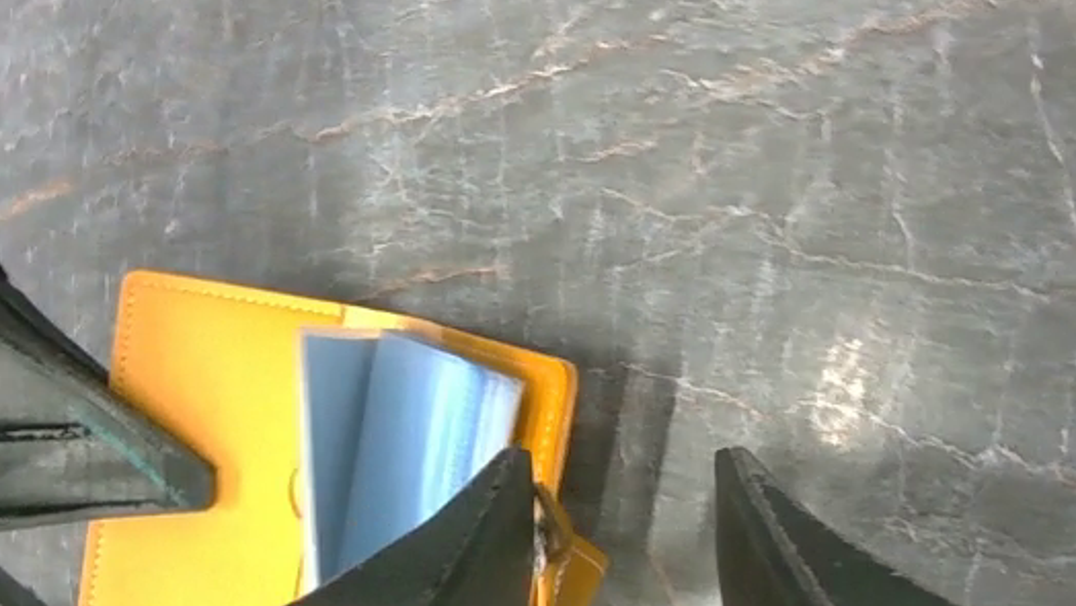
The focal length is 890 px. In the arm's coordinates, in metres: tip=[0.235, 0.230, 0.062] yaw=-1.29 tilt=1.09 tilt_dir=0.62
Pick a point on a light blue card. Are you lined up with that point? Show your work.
Light blue card: pixel (407, 444)
Where the gripper would land if it went straight down: (750, 465)
Error right in the image ≈ -0.068 m
Error up in the image ≈ 0.004 m
Image right, in the arm's axes = (cos(yaw), sin(yaw)) = (cos(-1.29), sin(-1.29)) = (0.277, -0.961)
Image up, in the arm's axes = (-sin(yaw), cos(yaw)) = (0.961, 0.277)
Move = error right × image right + error up × image up = -0.068 × (0.277, -0.961) + 0.004 × (0.961, 0.277) = (-0.015, 0.066) m
Goal = tip + move = (0.235, 0.230) + (-0.015, 0.066) = (0.220, 0.296) m
Length of the move = √((-0.015)² + 0.066²) = 0.068 m
Lined up (within 0.02 m)? 0.068 ≥ 0.02, so no
